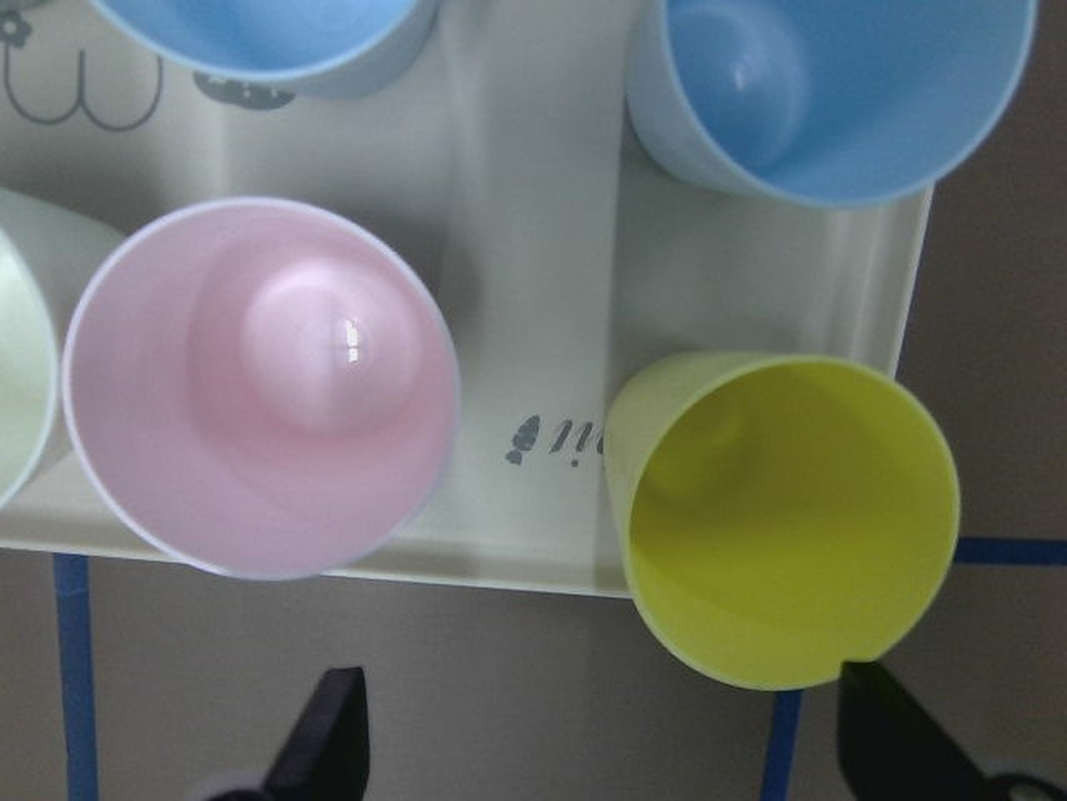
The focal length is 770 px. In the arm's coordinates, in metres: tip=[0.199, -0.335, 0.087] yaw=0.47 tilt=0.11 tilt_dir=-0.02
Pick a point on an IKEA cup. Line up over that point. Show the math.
IKEA cup: pixel (784, 488)
Going straight down, the gripper lands at: (549, 533)
Gap right in the image: about 0.068 m
Gap up in the image: about 0.019 m
Image right, in the arm's axes = (cos(yaw), sin(yaw)) = (cos(0.47), sin(0.47)) = (0.892, 0.453)
Image up, in the arm's axes = (-sin(yaw), cos(yaw)) = (-0.453, 0.892)
Move = gap right * image right + gap up * image up = 0.068 * (0.892, 0.453) + 0.019 * (-0.453, 0.892) = (0.052, 0.048) m
Target = tip + move = (0.199, -0.335) + (0.052, 0.048) = (0.251, -0.287) m
Length of the move = sqrt(0.052^2 + 0.048^2) = 0.071 m
Lined up already (within 0.02 m)? 0.071 >= 0.02, so no
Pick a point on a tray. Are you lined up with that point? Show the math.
Tray: pixel (572, 266)
Going straight down, the gripper lands at: (549, 533)
Gap right in the image: about 0.009 m
Gap up in the image: about 0.086 m
Image right, in the arm's axes = (cos(yaw), sin(yaw)) = (cos(0.47), sin(0.47)) = (0.892, 0.453)
Image up, in the arm's axes = (-sin(yaw), cos(yaw)) = (-0.453, 0.892)
Move = gap right * image right + gap up * image up = 0.009 * (0.892, 0.453) + 0.086 * (-0.453, 0.892) = (-0.031, 0.081) m
Target = tip + move = (0.199, -0.335) + (-0.031, 0.081) = (0.168, -0.254) m
Length of the move = sqrt((-0.031)^2 + 0.081^2) = 0.087 m
Lined up (within 0.02 m)? 0.087 >= 0.02, so no
